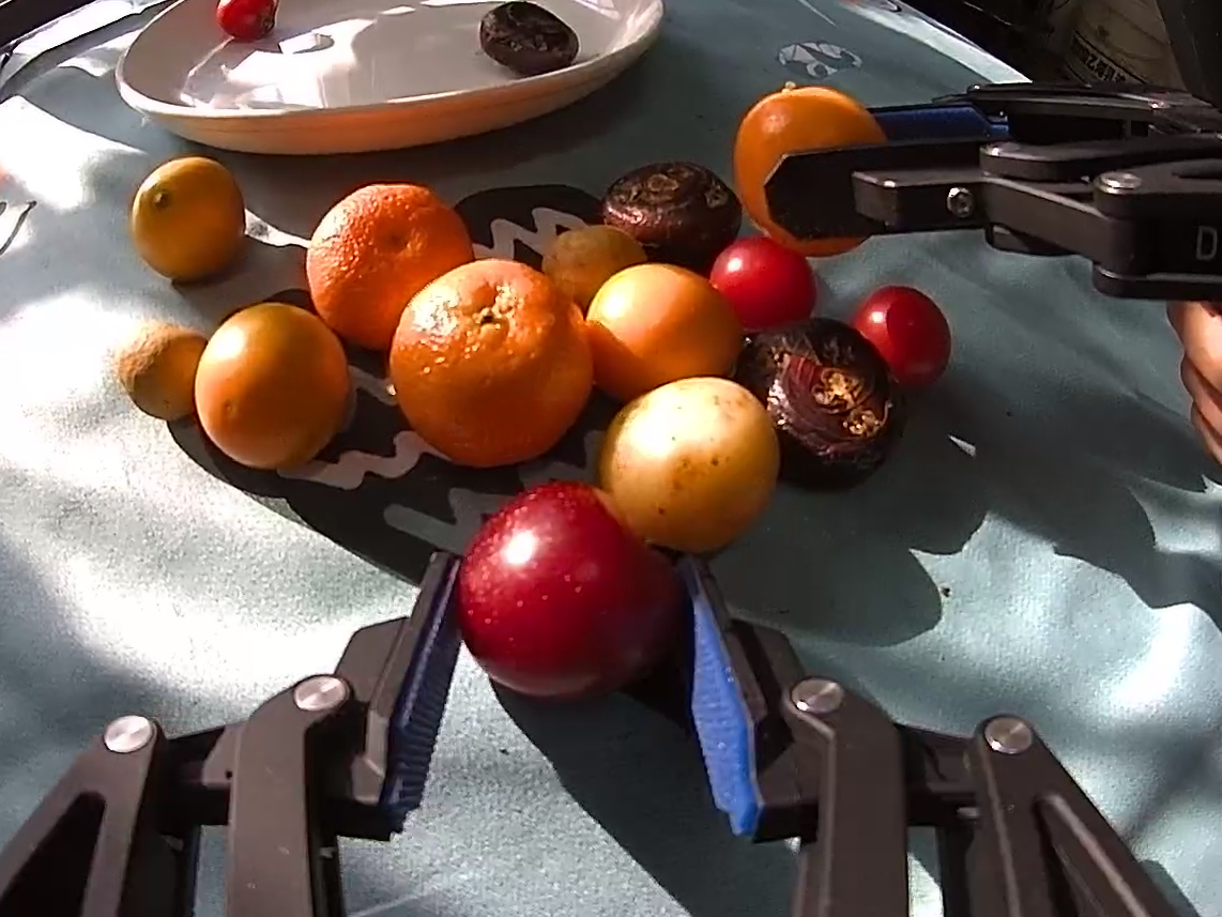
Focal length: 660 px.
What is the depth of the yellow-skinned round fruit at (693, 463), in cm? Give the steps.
Actual size ≈ 3.6 cm
Opposite edges: (631, 401), (753, 523)
Apparent size = √((753 - 631)² + (523 - 401)²) = 173 px
Depth = focal length · actual size / apparent size = 660 · 3.6 / 173 = 13.7 cm
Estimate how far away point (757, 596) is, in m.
0.139
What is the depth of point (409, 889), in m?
0.097
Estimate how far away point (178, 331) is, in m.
0.149
